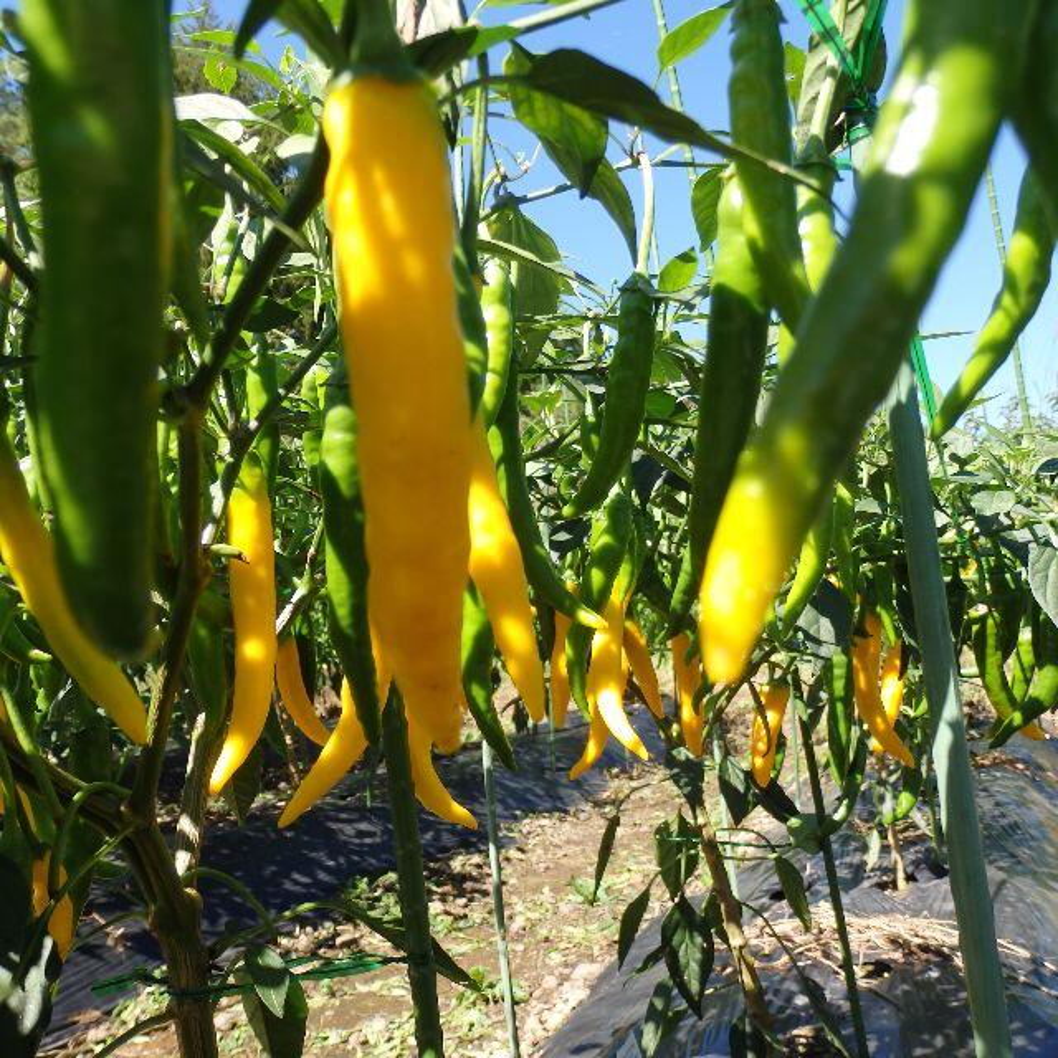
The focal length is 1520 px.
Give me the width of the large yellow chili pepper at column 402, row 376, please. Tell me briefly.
Best guess: 25 mm.
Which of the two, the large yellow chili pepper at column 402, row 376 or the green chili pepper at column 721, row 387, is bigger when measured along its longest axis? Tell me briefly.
The large yellow chili pepper is bigger in reality.
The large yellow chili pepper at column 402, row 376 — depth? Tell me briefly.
I'd say 345 mm.
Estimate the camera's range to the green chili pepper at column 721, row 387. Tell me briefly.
426 mm.
